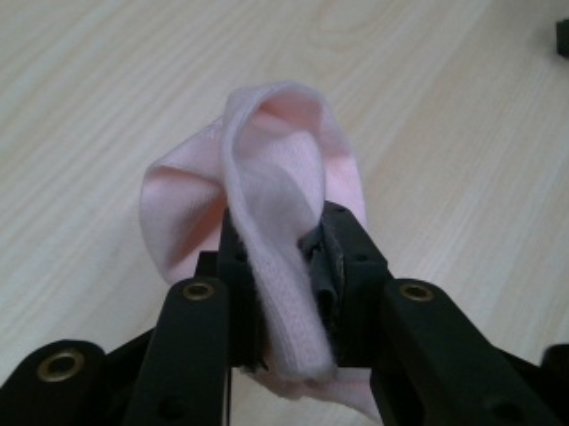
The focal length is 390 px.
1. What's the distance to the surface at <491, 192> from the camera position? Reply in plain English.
20.9 cm or so.
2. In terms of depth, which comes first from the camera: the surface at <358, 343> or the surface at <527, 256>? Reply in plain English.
Going with the surface at <358, 343>.
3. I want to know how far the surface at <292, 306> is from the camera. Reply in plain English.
8.2 cm or so.
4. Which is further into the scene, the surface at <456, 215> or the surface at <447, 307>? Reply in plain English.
Probably the surface at <456, 215>.
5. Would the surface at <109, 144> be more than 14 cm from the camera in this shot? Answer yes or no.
Yes.
